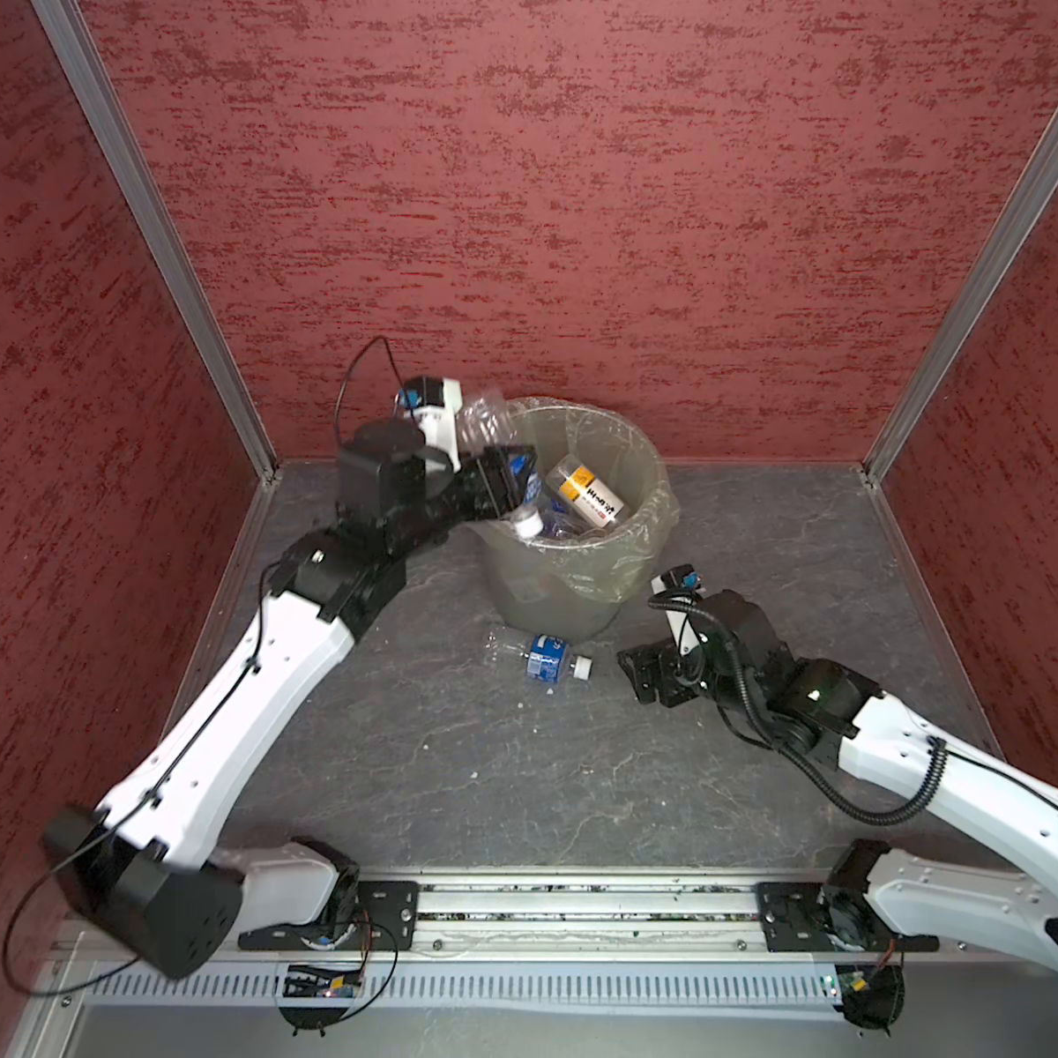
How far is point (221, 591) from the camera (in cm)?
111.9
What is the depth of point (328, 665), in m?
0.49
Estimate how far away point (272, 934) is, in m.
0.74
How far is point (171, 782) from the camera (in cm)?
41.0
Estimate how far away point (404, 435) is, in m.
0.53
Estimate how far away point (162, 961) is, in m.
0.40
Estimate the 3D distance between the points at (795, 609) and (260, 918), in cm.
84.0
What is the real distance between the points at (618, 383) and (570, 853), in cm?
74.0
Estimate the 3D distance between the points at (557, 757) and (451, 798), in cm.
15.2
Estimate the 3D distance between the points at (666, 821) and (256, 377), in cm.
97.7
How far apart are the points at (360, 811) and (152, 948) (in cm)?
47.3
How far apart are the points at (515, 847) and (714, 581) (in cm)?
52.6
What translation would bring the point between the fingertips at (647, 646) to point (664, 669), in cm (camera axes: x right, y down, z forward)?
0.0, 0.4, -11.0
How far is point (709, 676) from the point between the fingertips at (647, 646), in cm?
14.5
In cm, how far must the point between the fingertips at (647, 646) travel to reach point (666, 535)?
14.9
